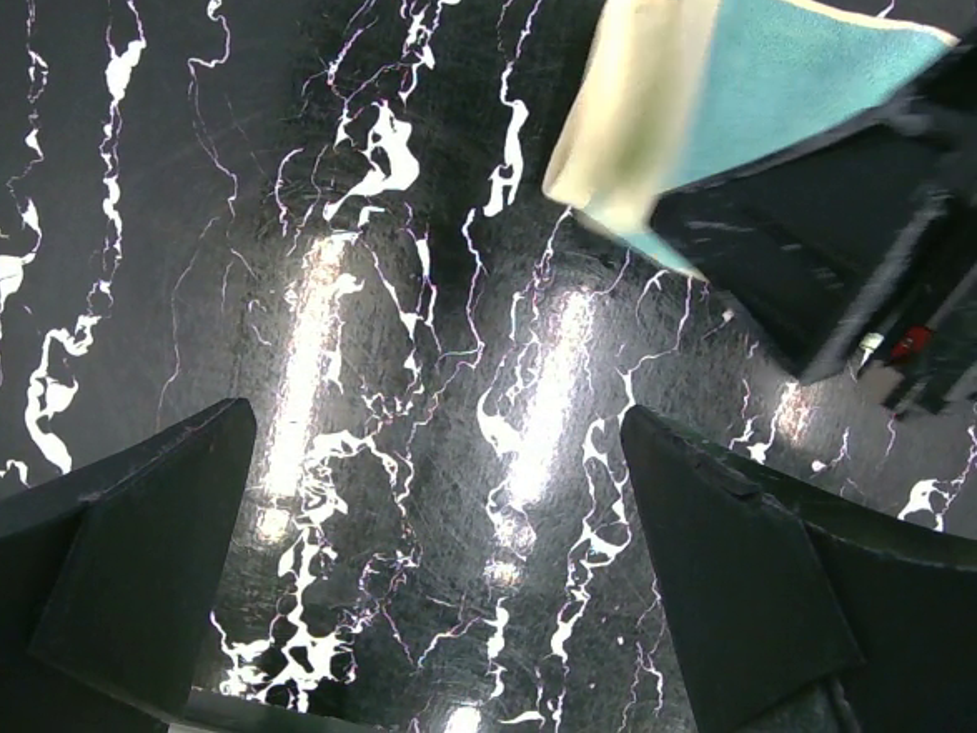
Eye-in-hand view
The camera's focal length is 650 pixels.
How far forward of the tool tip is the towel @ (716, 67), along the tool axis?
Approximately 17.4 cm.
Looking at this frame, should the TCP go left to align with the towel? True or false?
False.
